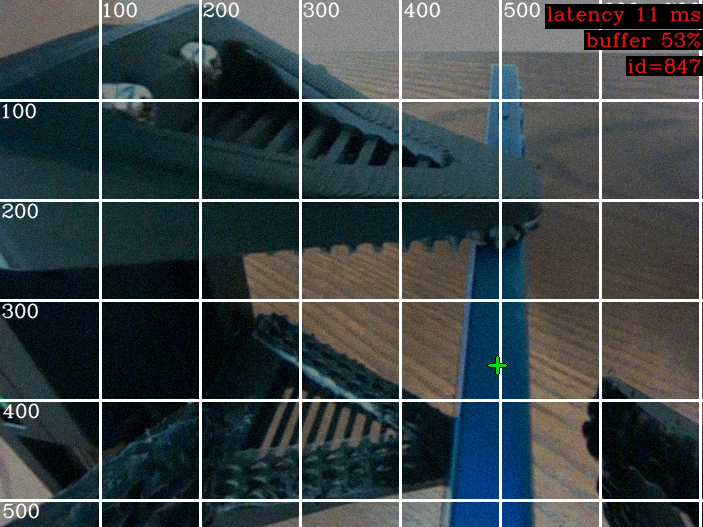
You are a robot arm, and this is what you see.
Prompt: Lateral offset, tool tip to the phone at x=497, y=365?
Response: 1.7 centimetres right

